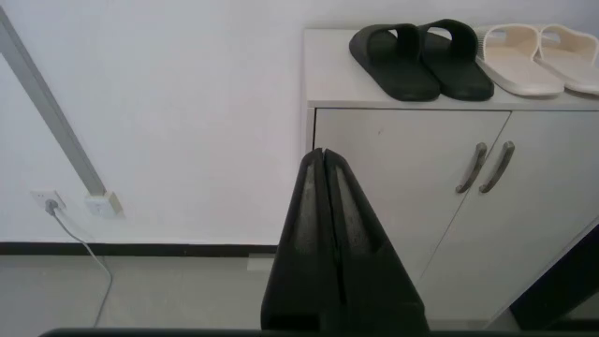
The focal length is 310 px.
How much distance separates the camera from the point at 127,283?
104.6 centimetres

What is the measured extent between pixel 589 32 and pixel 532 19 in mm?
141

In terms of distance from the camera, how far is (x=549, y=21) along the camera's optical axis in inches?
24.85

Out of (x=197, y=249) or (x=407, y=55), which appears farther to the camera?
(x=197, y=249)

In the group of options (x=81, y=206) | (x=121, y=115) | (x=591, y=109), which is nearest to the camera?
(x=591, y=109)

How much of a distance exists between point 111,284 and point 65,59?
74.7cm

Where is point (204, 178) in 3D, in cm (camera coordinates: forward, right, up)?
(87.8, -26.0, -1.5)

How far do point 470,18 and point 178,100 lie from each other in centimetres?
66.3

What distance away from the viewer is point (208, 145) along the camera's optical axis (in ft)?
2.638

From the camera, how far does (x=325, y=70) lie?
17.78 inches

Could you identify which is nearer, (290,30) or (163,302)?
(290,30)

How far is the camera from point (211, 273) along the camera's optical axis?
1076 mm

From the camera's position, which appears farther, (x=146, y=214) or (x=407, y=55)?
(x=146, y=214)

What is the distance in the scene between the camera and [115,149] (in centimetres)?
80.9

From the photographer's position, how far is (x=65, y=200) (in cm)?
93.5

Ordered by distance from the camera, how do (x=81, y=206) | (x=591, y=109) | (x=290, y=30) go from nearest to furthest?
(x=591, y=109) < (x=290, y=30) < (x=81, y=206)

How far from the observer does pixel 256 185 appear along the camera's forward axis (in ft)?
2.944

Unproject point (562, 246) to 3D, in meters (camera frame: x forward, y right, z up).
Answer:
(0.611, 0.544, -0.150)

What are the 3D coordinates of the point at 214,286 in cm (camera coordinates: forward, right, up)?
(104.8, -27.6, -39.0)

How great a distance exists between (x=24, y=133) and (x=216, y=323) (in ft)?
2.392

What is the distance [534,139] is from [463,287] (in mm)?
441

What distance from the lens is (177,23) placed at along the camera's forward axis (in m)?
0.616

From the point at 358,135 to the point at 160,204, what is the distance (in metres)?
0.749
